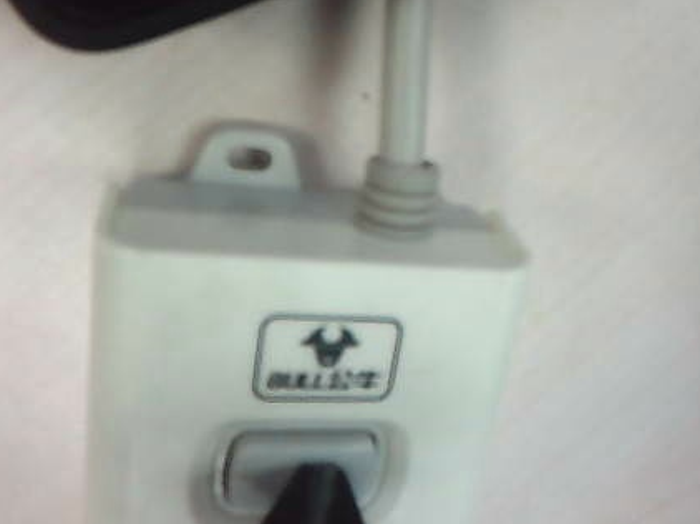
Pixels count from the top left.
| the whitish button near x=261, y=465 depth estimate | 100 millimeters |
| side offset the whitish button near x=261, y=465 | 8 millimeters left |
